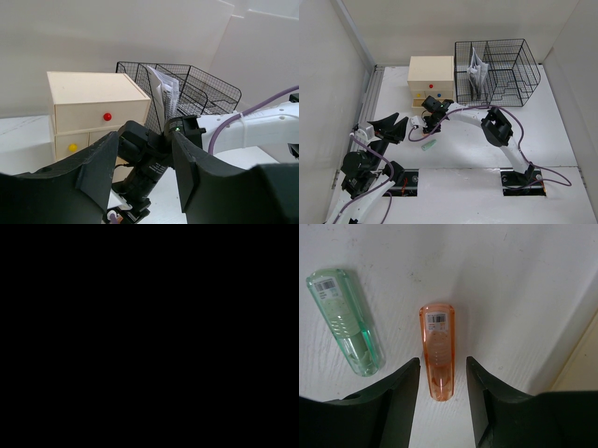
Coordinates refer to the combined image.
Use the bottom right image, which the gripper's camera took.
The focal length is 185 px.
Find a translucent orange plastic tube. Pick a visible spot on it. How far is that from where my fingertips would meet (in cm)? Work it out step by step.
Where the fingertips would meet: at (443, 361), depth ≈ 14.9 cm
Translucent orange plastic tube: at (438, 345), depth ≈ 14.3 cm
Ahead = object depth − fingertip depth = 14.3 − 14.9 = -0.6 cm
Right of the fingertips ≈ -0.3 cm
Down from the fingertips ≈ -1.3 cm
Straight-line distance = √(ahead² + right² + down²) = √((-0.6)² + (-0.3)² + (-1.3)²) = 1.5 cm
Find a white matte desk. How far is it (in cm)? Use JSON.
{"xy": [509, 275], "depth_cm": 14.5}
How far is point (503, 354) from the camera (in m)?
0.163
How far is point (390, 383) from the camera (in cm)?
9.2
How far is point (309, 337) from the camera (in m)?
0.147
